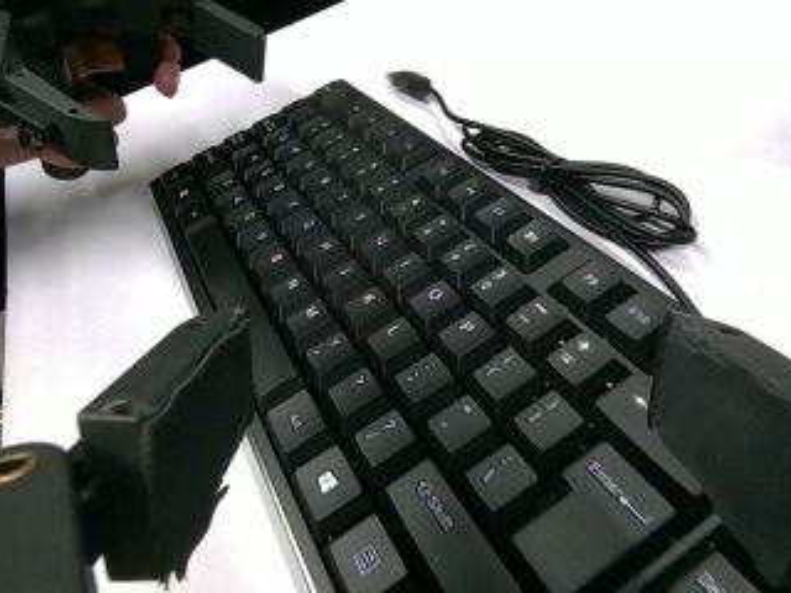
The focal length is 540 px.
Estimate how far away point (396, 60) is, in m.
0.365
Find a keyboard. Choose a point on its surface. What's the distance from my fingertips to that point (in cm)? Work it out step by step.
Where the fingertips would meet: pixel (440, 328), depth ≈ 11.2 cm
Keyboard: pixel (473, 470), depth ≈ 13.7 cm
Forward = object depth - fingertip depth = 13.7 - 11.2 = 2.5 cm
Right of the fingertips ≈ 1.0 cm
Down from the fingertips ≈ 3.8 cm
Straight-line distance = sqrt(forward^2 + right^2 + down^2) = sqrt(2.5^2 + 1.0^2 + 3.8^2) = 4.7 cm
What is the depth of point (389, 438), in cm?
14.9
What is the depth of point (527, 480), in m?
0.131
